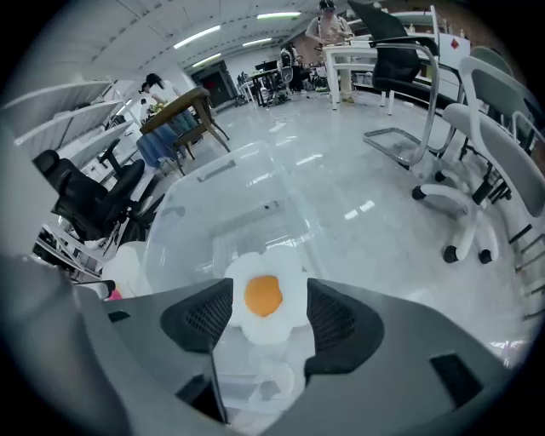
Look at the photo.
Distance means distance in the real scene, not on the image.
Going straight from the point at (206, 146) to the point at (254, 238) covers 1.878 m.
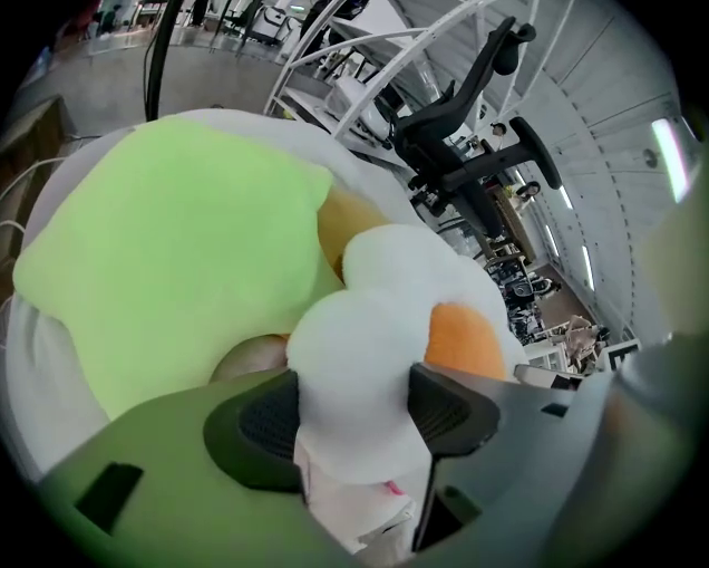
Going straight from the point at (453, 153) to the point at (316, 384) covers 0.668 m.
